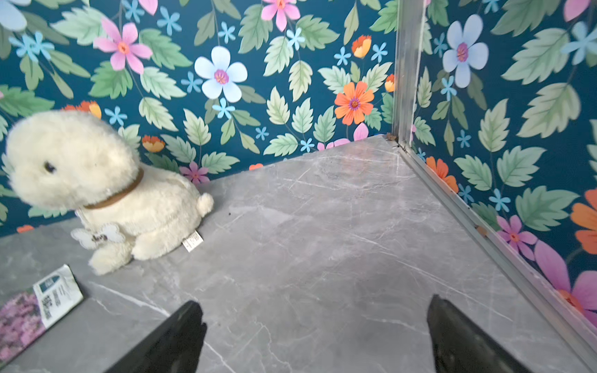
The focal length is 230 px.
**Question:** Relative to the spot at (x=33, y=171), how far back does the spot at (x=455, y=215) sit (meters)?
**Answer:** 0.069 meters

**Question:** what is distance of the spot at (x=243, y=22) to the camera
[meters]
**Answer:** 0.375 meters

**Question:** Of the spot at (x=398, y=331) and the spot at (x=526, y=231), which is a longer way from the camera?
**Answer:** the spot at (x=526, y=231)

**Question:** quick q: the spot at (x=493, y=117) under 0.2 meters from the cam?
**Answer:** no

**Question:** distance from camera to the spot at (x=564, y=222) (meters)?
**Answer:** 0.257 meters

